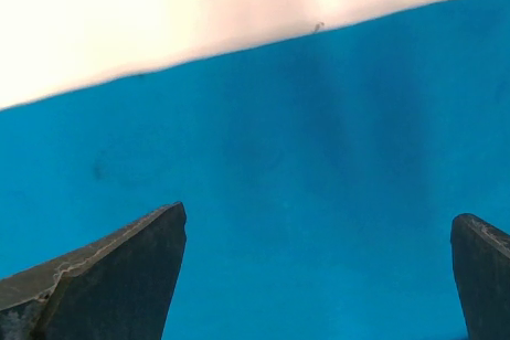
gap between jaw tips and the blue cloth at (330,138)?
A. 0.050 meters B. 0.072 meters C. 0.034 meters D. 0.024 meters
B. 0.072 meters
